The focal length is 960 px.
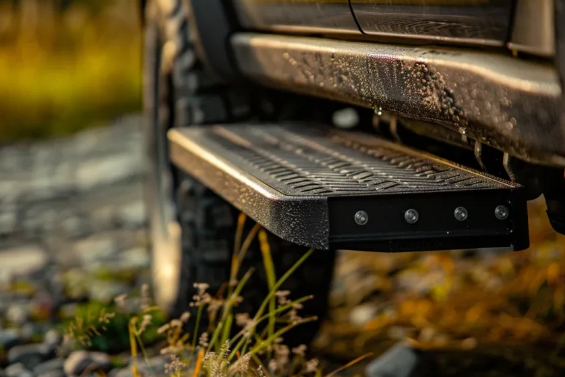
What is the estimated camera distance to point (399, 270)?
342 centimetres

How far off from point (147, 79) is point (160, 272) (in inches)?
23.9

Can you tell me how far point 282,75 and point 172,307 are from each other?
30.9 inches

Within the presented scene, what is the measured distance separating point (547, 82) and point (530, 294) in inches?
71.6

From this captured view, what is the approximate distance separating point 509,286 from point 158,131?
1.20m

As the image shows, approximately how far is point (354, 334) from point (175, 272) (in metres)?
0.59

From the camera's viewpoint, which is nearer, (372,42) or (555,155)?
(555,155)

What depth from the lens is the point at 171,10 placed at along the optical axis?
268cm

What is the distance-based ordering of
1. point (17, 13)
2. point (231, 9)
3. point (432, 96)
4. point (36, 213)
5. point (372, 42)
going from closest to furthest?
point (432, 96) → point (372, 42) → point (231, 9) → point (36, 213) → point (17, 13)

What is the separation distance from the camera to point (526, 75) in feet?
4.12

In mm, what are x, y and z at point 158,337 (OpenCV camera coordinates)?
(-347, 416, 2678)

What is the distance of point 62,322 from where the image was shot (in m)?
2.84

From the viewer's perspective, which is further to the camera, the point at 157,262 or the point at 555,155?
the point at 157,262

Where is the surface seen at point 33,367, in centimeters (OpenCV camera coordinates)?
(-66, 47, 252)

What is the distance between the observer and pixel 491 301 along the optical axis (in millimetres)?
2931

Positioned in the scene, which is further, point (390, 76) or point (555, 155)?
point (390, 76)

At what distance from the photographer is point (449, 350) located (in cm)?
264

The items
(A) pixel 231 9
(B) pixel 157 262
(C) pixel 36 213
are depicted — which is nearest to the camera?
(A) pixel 231 9

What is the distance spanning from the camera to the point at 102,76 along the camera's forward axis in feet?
24.1

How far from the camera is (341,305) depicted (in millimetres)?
3154

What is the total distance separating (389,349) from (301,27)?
0.99 m

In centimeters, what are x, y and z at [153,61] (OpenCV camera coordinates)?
(-40, -39, 297)

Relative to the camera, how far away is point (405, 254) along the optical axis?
3.55m
